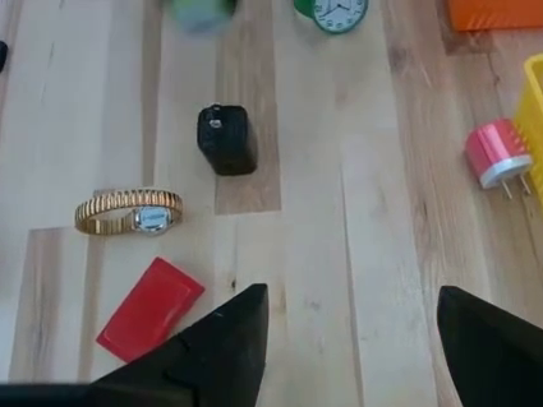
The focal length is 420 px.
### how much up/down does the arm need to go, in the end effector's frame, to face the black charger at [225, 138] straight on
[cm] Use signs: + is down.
-2.0

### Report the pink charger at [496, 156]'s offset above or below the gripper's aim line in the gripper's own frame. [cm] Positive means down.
-0.9

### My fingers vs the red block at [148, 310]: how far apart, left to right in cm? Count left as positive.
11.2

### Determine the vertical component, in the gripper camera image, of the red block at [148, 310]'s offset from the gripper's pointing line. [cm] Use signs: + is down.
7.7

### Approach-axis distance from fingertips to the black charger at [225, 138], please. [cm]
16.8

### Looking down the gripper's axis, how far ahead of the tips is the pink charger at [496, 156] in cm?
16.6

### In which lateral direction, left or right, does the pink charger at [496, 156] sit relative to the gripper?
right

